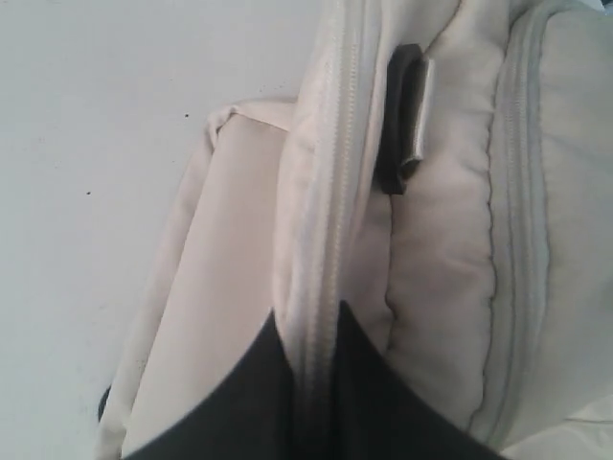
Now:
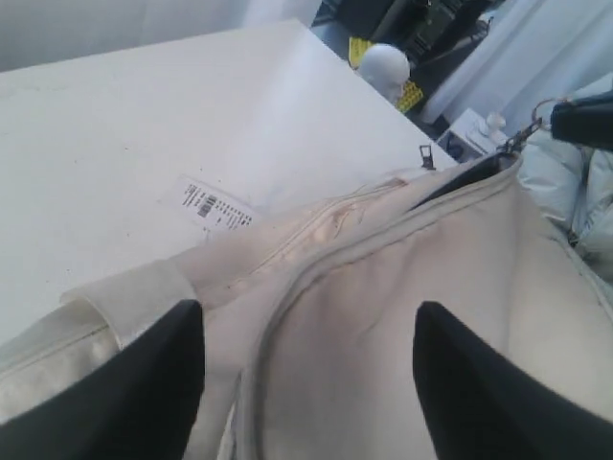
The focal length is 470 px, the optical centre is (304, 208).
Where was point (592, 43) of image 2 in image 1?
out of view
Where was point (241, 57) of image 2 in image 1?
out of view
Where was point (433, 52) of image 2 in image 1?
out of view
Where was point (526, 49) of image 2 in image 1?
out of view
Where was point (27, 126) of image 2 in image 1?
out of view
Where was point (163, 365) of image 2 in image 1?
on the gripper
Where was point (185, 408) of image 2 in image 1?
on the gripper
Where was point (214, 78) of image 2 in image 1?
out of view
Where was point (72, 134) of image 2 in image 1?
out of view
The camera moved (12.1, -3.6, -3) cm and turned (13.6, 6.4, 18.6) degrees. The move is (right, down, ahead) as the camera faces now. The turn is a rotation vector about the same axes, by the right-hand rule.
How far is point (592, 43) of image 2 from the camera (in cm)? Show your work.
Same point in image 1: out of view, so can't triangulate
Depth ≈ 183.7 cm
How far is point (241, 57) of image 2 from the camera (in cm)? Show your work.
Same point in image 1: out of view, so can't triangulate
Depth ≈ 73.3 cm
